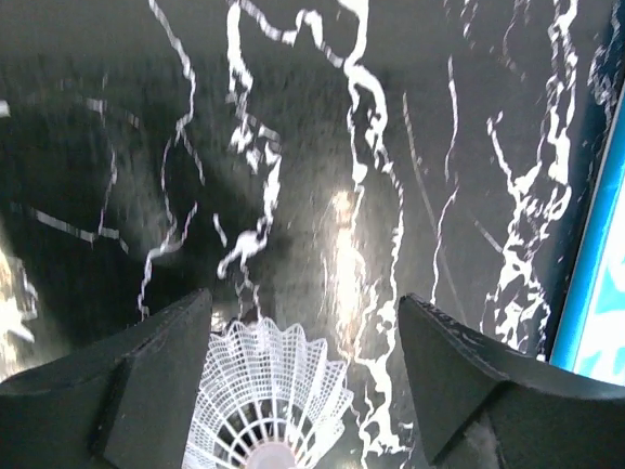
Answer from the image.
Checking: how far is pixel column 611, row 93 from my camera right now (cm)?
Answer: 25.4
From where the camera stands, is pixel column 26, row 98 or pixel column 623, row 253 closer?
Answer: pixel column 26, row 98
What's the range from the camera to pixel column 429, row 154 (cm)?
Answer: 19.5
